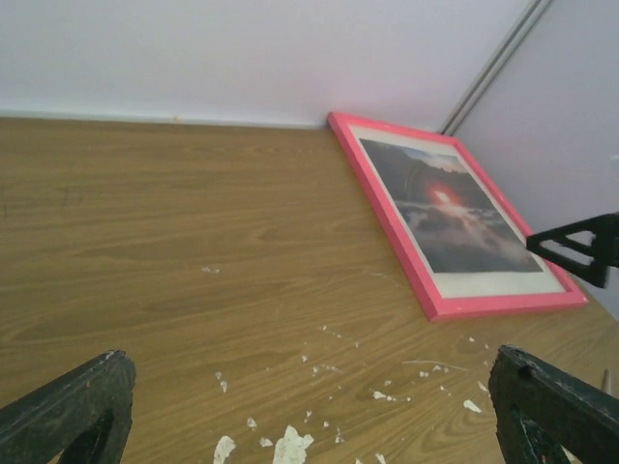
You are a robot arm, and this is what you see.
straight-line distance the surface at x=39, y=118 to the surface at x=117, y=178: 0.131 meters.
depth to the surface at x=186, y=81: 0.531 meters.
distant one of the surface at x=31, y=434, the surface at x=39, y=118: The surface at x=39, y=118.
the surface at x=544, y=377 distance from lens: 0.074 meters.
